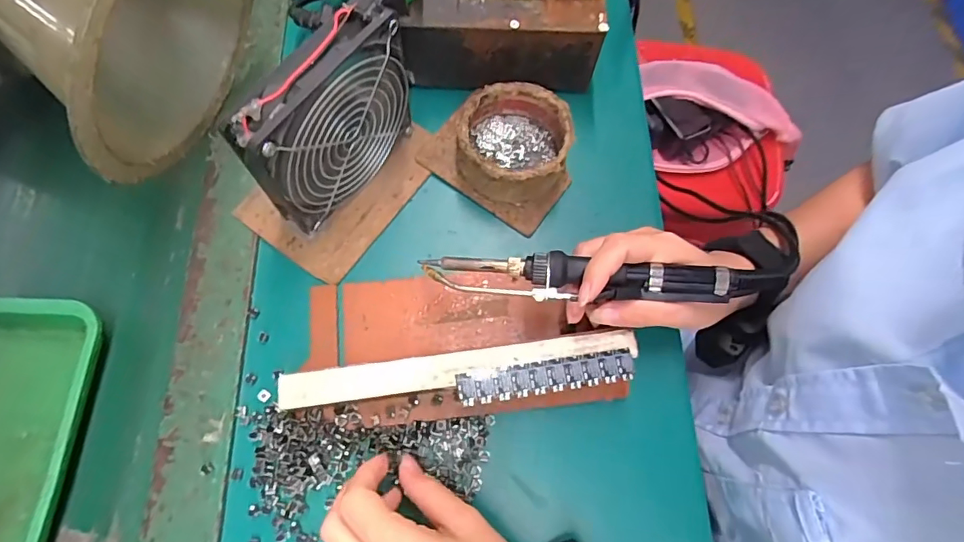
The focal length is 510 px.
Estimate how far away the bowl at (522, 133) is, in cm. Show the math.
Edges: (457, 132), (574, 133)
Actual size ≈ 8.9 cm
Size in the image = sqrt((574 - 457)^2 + (133 - 132)^2) = 117 px
Depth = focal length * actual size / size in the image = 510 * 8.9 / 117 = 38.8 cm
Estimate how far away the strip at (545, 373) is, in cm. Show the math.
Edges: (456, 391), (634, 363)
Actual size ≈ 11.0 cm
Size in the image = sqrt((634 - 456)^2 + (391 - 363)^2) = 180 px
Depth = focal length * actual size / size in the image = 510 * 11.0 / 180 = 31.2 cm
